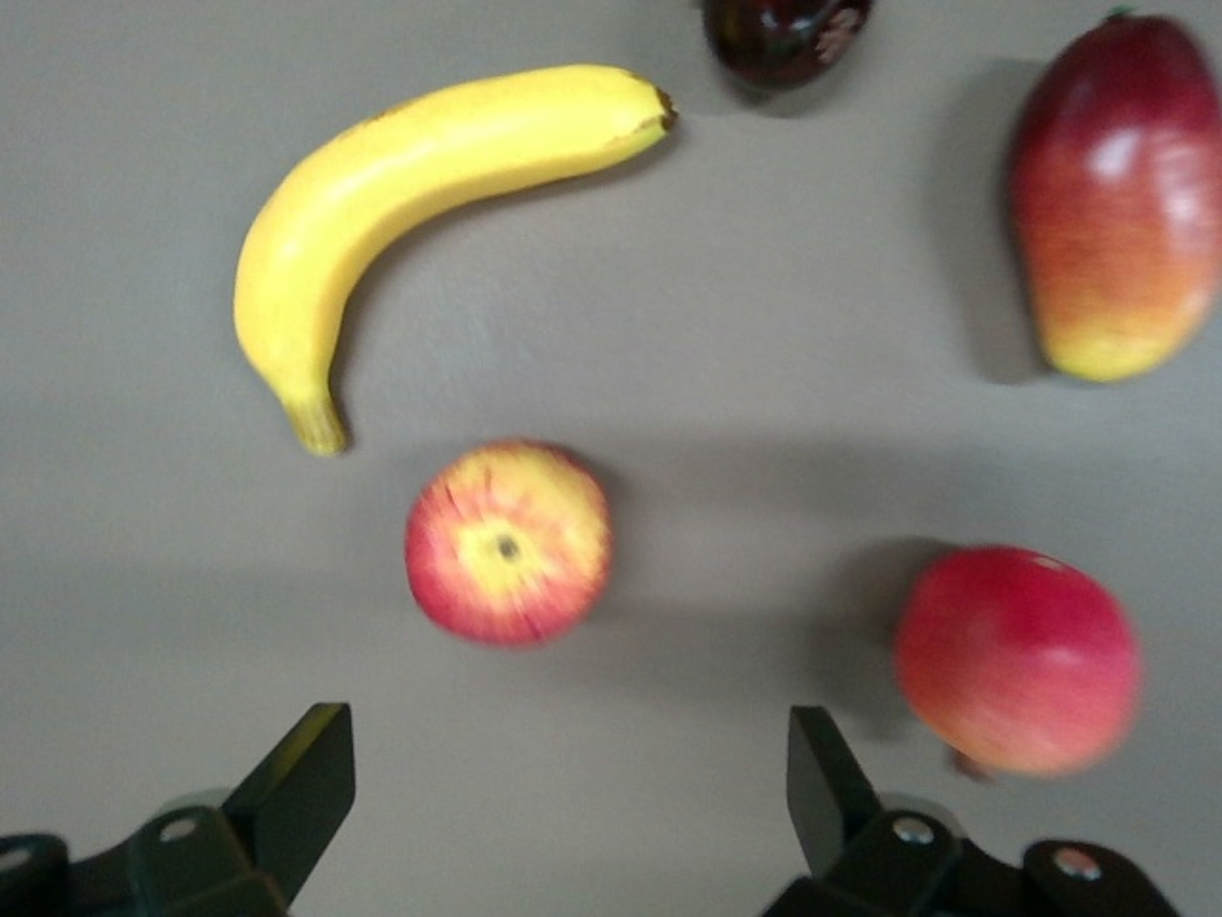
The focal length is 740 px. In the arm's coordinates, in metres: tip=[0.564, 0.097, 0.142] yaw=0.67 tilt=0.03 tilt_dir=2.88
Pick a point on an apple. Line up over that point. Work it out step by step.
Apple: at (506, 543)
Spot straight below the gripper: (599, 592)
Error right in the image ~ -0.027 m
Error up in the image ~ 0.033 m
Image right, in the arm's axes = (cos(yaw), sin(yaw)) = (cos(0.67), sin(0.67)) = (0.784, 0.621)
Image up, in the arm's axes = (-sin(yaw), cos(yaw)) = (-0.621, 0.784)
Move = error right * image right + error up * image up = -0.027 * (0.784, 0.621) + 0.033 * (-0.621, 0.784) = (-0.042, 0.009) m
Goal = tip + move = (0.564, 0.097) + (-0.042, 0.009) = (0.522, 0.106) m
Distance to move = sqrt((-0.042)**2 + 0.009**2) = 0.043 m
Lined up before moving (within 0.02 m)? 0.043 >= 0.02, so no
